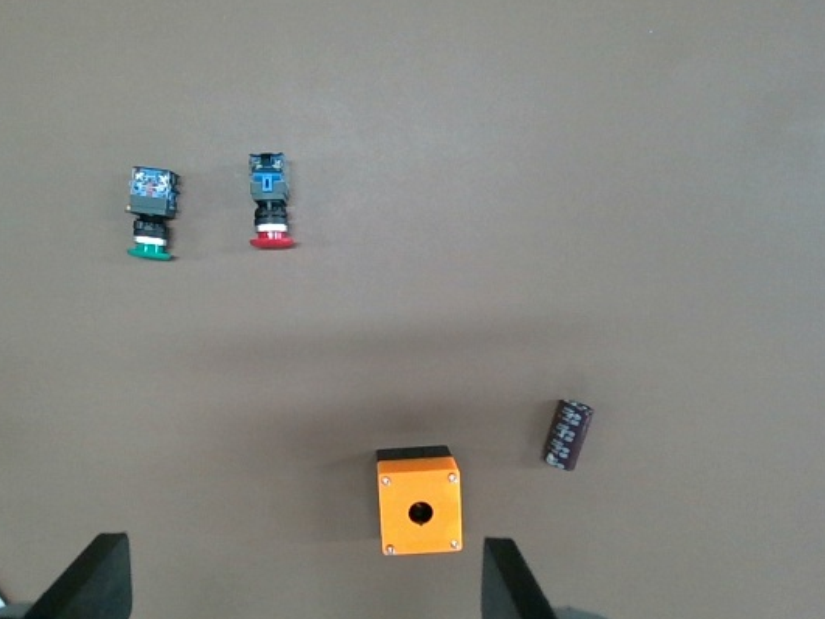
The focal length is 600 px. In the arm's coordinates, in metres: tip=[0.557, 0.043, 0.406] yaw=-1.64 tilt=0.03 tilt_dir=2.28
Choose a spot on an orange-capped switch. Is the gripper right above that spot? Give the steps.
Orange-capped switch: at (418, 478)
Spot straight below the gripper: (344, 338)
Gap right in the picture ≈ 0.065 m
Gap up in the picture ≈ -0.117 m
Picture right, in the arm's axes = (cos(yaw), sin(yaw)) = (cos(-1.64), sin(-1.64)) = (-0.069, -0.998)
Picture up, in the arm's axes = (-sin(yaw), cos(yaw)) = (0.998, -0.069)
Move = gap right × picture right + gap up × picture up = 0.065 × (-0.069, -0.998) + (-0.117) × (0.998, -0.069) = (-0.121, -0.057) m
Goal = tip + move = (0.557, 0.043) + (-0.121, -0.057) = (0.436, -0.014) m
Length of the move = √((-0.121)² + (-0.057)²) = 0.134 m
Lined up (within 0.02 m)? 0.134 ≥ 0.02, so no
